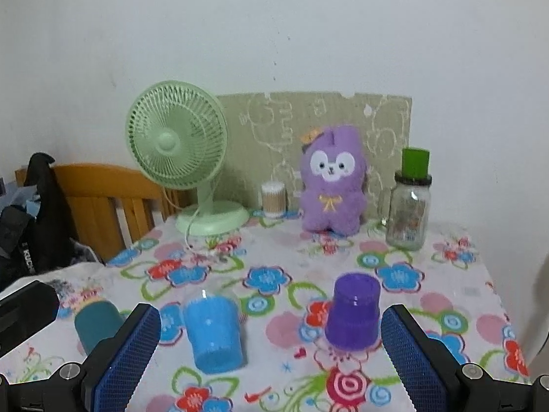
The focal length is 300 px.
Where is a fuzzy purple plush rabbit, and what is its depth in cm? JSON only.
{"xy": [334, 160], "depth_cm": 59.2}
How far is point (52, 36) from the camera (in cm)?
72.2
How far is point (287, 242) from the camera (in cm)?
59.6
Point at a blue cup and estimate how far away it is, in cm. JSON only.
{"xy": [211, 318], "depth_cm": 31.6}
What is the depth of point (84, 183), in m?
0.89
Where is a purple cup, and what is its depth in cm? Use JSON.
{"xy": [352, 320], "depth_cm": 31.4}
